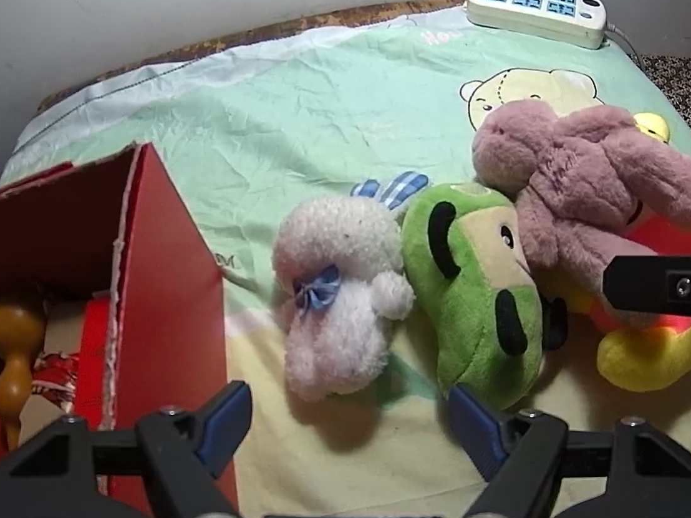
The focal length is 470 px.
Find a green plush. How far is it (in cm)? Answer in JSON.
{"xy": [478, 293], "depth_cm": 22.2}
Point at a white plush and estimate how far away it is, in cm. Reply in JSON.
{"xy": [341, 300], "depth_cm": 24.5}
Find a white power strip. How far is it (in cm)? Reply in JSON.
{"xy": [534, 10], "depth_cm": 44.3}
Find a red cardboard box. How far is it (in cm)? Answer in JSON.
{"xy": [166, 262], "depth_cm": 22.3}
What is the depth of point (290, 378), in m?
0.26
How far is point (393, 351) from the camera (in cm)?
28.4
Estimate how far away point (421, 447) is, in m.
0.25
